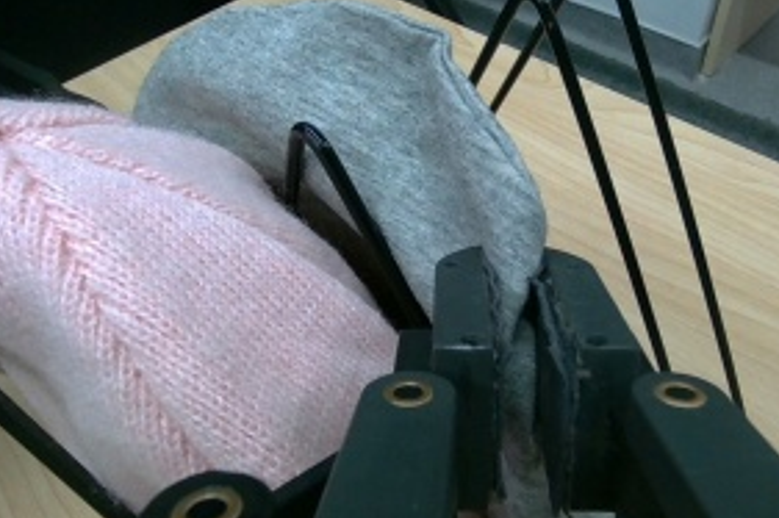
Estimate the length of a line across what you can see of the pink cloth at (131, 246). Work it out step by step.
Actual span ≈ 4.4 cm
Opposite edges: (14, 375), (220, 150)
Apparent span = √((220 − 14)² + (375 − 150)²) = 305 px
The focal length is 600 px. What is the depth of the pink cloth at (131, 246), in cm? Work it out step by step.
Distance from the camera = focal length × actual span / apparent span = 600 × 4.4 / 305 = 8.7 cm
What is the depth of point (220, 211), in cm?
9.4
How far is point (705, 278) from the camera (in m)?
0.19
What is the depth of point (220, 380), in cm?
8.4
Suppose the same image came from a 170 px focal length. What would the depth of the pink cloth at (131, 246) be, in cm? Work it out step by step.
Distance from the camera = focal length × actual span / apparent span = 170 × 4.4 / 305 = 2.5 cm
